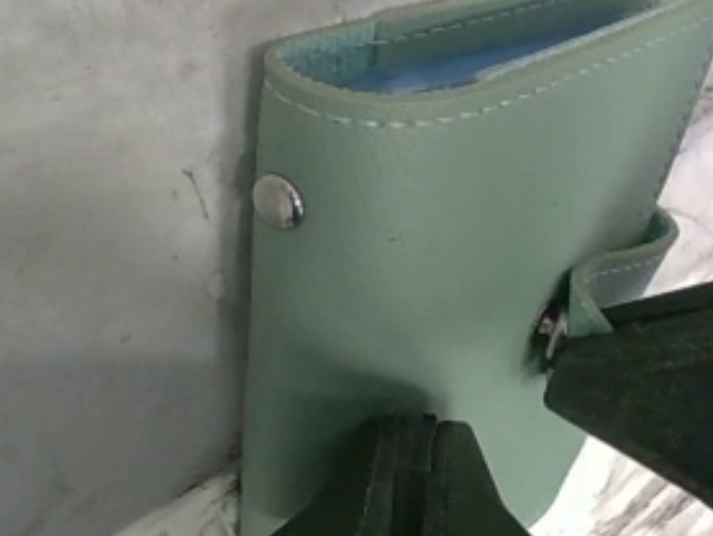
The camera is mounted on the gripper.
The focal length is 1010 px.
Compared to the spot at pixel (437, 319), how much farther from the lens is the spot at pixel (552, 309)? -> about 0.025 meters
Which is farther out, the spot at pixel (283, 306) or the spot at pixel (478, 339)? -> the spot at pixel (478, 339)
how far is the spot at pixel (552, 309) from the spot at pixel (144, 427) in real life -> about 0.066 meters
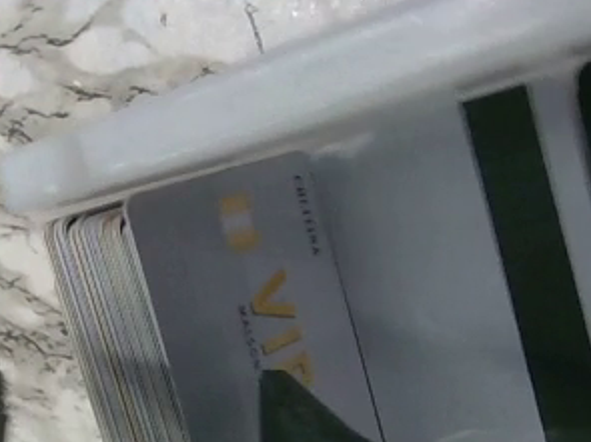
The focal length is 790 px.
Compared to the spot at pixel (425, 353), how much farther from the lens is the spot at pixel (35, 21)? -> about 0.040 meters
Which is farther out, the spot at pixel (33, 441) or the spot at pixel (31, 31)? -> the spot at pixel (33, 441)
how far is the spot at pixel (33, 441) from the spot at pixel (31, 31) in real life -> about 0.135 meters
